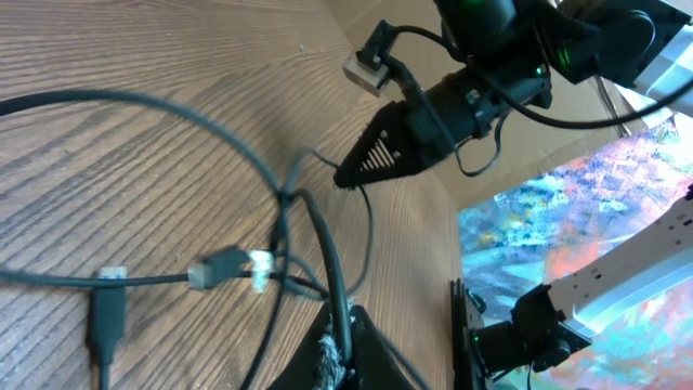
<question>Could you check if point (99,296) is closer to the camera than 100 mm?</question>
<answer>no</answer>
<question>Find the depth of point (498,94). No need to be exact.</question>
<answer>296 mm</answer>
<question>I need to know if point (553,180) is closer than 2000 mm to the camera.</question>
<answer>yes</answer>
